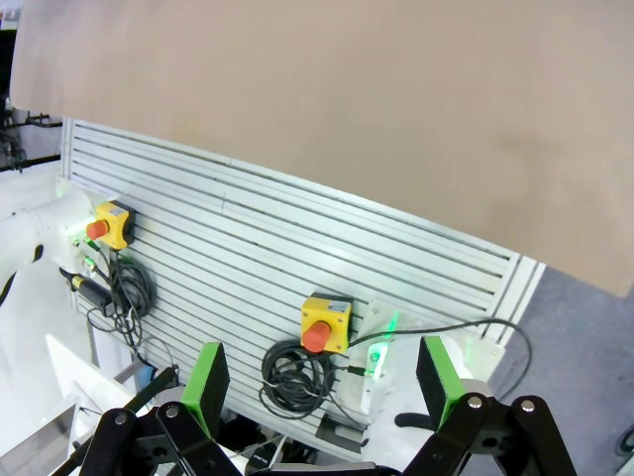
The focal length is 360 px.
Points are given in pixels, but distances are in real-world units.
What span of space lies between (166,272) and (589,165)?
75.3 centimetres

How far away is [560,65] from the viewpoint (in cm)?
27.3

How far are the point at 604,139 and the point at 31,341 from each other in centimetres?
147.5

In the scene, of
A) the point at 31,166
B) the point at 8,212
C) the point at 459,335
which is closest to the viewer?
the point at 459,335

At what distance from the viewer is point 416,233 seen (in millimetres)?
519

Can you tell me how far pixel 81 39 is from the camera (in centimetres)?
44.9

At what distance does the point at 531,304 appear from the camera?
47.60 inches

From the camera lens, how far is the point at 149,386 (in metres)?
0.564

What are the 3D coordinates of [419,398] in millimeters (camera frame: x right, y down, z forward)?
(130, 194, 416)

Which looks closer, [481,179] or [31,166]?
[481,179]

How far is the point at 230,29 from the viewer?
0.373m

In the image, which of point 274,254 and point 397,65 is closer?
point 397,65

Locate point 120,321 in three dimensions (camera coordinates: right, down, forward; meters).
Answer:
(-0.500, 0.195, 0.807)

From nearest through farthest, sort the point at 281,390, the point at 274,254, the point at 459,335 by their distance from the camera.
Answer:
the point at 459,335 → the point at 274,254 → the point at 281,390

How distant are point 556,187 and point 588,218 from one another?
0.178 feet

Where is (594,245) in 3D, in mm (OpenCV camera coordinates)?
(310, 1, 317)

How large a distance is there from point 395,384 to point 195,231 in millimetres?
446

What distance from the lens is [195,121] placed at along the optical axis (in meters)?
0.428

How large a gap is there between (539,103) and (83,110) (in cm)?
65.7

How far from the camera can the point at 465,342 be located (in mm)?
532

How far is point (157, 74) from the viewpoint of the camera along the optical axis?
1.396 ft

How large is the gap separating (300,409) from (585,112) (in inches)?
26.62

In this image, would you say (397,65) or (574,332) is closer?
(397,65)
